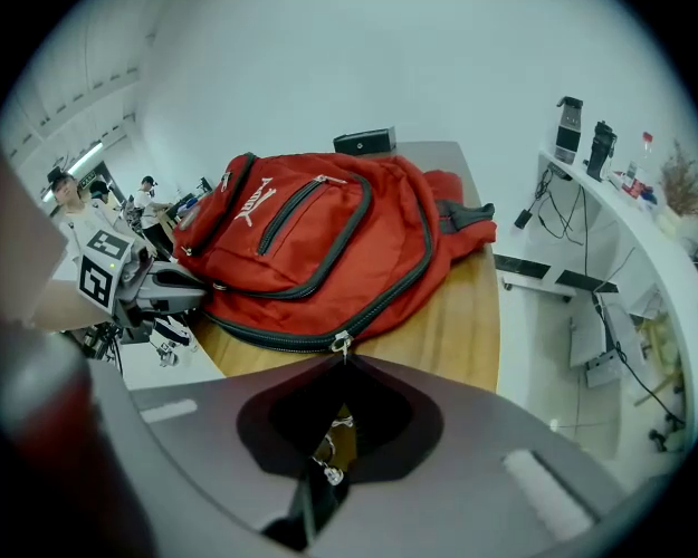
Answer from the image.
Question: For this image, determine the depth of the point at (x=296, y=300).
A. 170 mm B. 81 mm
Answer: A

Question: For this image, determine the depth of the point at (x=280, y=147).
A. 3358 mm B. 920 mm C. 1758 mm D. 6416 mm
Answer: B

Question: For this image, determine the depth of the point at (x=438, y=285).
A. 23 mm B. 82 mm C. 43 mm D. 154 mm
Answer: D

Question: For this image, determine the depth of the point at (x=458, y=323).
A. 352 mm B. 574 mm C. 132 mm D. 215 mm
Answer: C

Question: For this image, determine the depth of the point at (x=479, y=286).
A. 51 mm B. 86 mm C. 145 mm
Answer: C

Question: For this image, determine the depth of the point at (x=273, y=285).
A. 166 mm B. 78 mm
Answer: A

